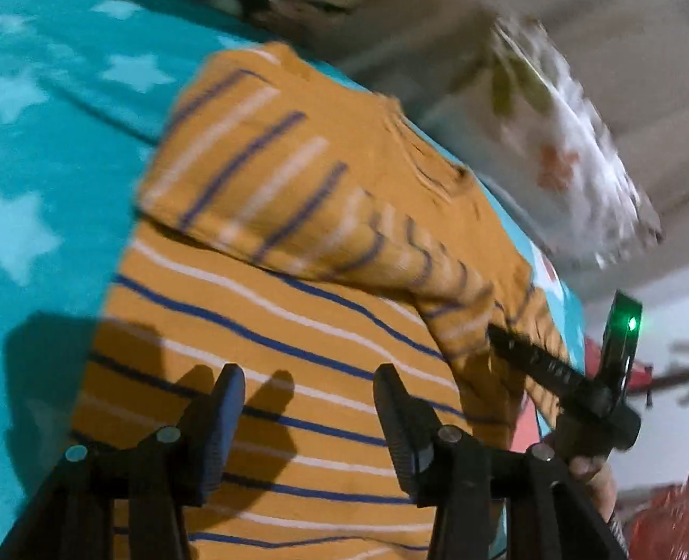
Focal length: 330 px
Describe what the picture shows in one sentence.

An orange-yellow top with navy and white stripes lies partly folded on a turquoise star-patterned surface, with open black gripper fingers in front and another black device held by a hand at the right.

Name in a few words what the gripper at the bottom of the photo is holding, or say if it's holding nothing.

Nothing; its jaws are open

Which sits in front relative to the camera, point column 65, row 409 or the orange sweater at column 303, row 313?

point column 65, row 409

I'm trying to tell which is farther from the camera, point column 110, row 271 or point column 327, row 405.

point column 327, row 405

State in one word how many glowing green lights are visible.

One

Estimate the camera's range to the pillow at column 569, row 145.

about 12 in

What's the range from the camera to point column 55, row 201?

about 5 in

